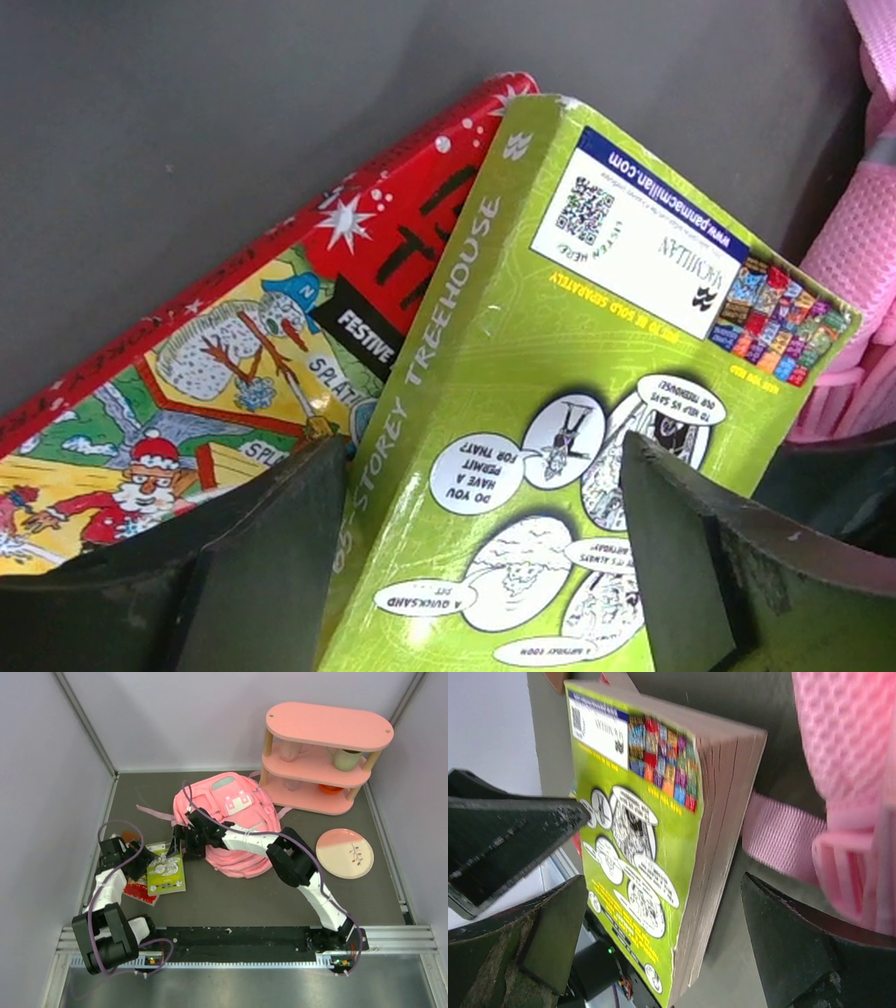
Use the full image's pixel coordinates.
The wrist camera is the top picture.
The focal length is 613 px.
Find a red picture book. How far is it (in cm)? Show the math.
Pixel: (203, 371)
Edge pixels: (213, 275), (325, 435)
Size in the image = sqrt((325 - 213)^2 + (435 - 275)^2) = 195 px
True size: about 4.4 cm
Distance from the camera = focal length * true size / size in the image = 613 * 4.4 / 195 = 13.8 cm
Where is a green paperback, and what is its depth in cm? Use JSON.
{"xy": [578, 464], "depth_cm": 16.2}
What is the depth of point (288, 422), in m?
0.141
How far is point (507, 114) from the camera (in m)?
0.139
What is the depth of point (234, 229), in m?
0.138
